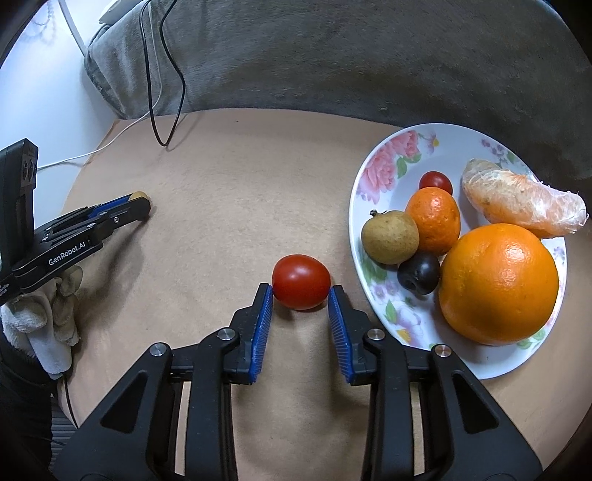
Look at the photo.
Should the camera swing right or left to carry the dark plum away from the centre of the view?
Left.
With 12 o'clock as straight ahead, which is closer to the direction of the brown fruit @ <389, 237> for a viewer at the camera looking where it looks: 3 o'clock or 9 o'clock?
3 o'clock.
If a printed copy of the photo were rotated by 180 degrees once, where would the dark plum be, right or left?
Left.
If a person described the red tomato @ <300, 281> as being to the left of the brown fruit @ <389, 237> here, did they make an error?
No.
